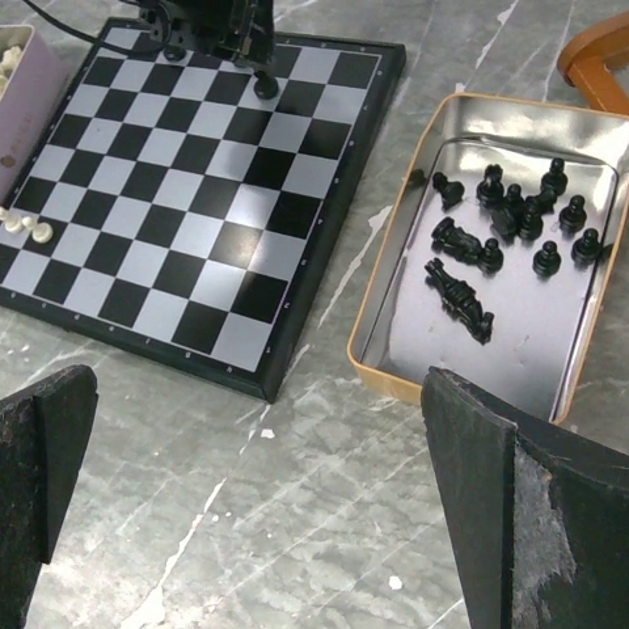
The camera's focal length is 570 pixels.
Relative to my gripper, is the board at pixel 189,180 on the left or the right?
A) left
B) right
A
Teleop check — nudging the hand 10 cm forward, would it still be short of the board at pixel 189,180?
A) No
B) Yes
B
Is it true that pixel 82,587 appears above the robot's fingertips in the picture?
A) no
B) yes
A
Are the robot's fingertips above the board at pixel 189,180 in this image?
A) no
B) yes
A
